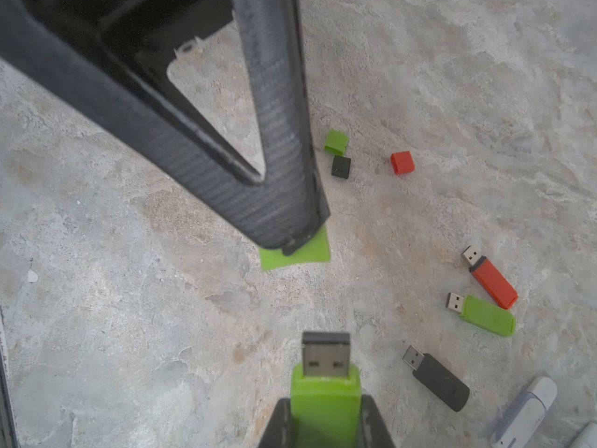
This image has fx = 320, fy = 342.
how far do my fingers have to go to hit the cover at 299,255, each way
left: 0.7 centimeters, up: 4.7 centimeters, forward: 0.6 centimeters
Could you estimate how far the green usb drive at 323,420 is from the camera?
8.2 centimeters
